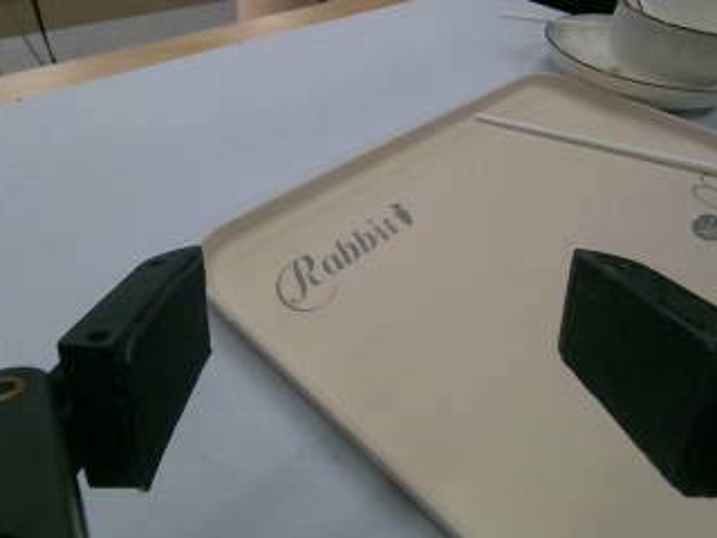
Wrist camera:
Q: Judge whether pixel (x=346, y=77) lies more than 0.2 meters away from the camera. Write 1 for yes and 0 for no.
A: 1
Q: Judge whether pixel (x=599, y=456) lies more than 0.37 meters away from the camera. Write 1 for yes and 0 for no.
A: 0
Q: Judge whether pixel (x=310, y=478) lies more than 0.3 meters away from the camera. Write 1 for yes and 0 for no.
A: 0
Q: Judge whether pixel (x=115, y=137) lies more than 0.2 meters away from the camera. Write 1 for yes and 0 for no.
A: 1
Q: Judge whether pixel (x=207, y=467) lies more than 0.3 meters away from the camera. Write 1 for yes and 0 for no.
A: 0
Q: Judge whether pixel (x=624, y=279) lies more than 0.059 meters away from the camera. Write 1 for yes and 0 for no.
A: 1
